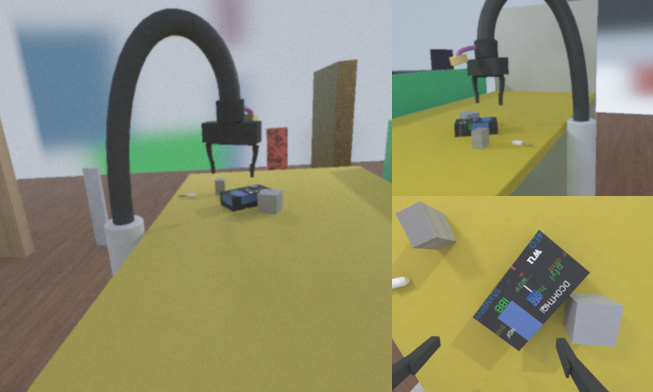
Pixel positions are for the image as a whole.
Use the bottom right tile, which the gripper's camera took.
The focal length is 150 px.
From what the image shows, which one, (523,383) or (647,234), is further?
(523,383)

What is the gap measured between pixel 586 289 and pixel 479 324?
0.521ft

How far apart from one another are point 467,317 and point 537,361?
124mm

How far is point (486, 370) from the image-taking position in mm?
244

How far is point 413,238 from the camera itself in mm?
157

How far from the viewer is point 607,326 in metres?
0.167

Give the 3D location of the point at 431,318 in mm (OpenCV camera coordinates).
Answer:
(-135, 35, 226)

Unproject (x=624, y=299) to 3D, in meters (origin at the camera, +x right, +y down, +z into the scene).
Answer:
(0.136, 0.008, 0.207)

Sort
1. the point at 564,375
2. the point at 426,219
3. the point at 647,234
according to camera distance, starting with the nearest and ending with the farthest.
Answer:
the point at 426,219, the point at 647,234, the point at 564,375

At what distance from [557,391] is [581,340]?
129 mm

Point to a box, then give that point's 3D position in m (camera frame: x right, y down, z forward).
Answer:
(531,291), at (0.010, -0.003, 0.171)

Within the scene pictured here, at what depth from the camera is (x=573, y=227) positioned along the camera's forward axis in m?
0.189

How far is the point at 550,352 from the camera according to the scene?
23.1 cm

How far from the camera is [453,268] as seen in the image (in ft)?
0.681

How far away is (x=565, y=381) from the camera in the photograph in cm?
24.1

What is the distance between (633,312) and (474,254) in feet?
0.746

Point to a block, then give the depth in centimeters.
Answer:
(592, 319), 16.6 centimeters

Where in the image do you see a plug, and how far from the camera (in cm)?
(396, 282), 20.3 cm

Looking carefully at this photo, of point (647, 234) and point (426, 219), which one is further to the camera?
point (647, 234)

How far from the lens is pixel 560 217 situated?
187 millimetres
